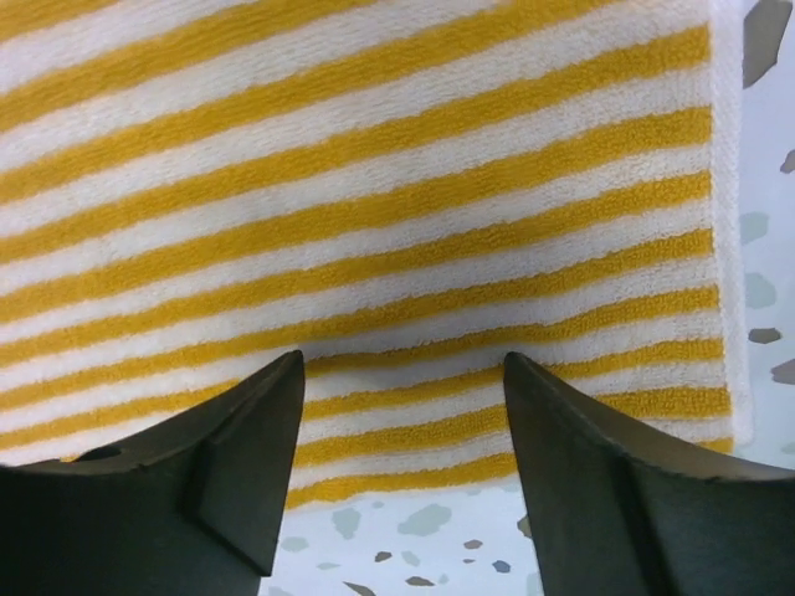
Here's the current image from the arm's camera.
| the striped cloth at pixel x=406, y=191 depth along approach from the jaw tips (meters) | 0.031 |
